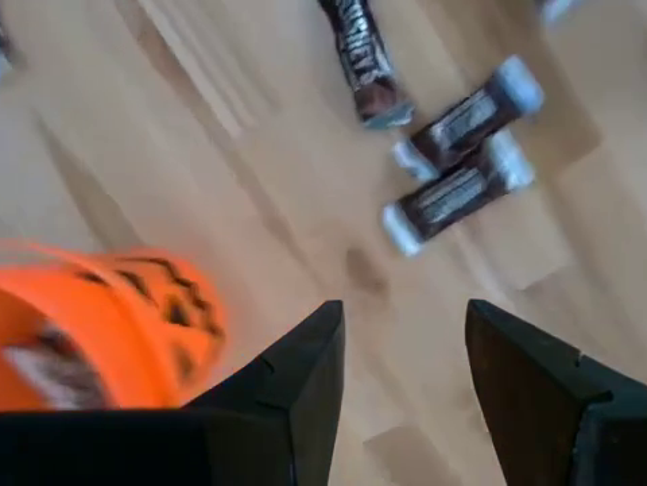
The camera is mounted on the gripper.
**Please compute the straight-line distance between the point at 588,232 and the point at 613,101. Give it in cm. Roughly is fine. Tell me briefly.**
The 3D distance between the point at 588,232 and the point at 613,101 comes to 7 centimeters.

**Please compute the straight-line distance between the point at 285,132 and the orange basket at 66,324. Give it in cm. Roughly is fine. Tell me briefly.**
The 3D distance between the point at 285,132 and the orange basket at 66,324 comes to 15 centimeters.

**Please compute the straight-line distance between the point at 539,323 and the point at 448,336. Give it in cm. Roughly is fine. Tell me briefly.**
The 3D distance between the point at 539,323 and the point at 448,336 comes to 5 centimeters.

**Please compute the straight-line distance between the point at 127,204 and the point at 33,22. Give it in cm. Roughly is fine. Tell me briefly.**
The 3D distance between the point at 127,204 and the point at 33,22 comes to 12 centimeters.

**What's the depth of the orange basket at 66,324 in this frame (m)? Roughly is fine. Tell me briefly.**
Looking through the camera, the orange basket at 66,324 is about 0.19 meters away.

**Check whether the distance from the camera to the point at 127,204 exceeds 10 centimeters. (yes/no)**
Yes.

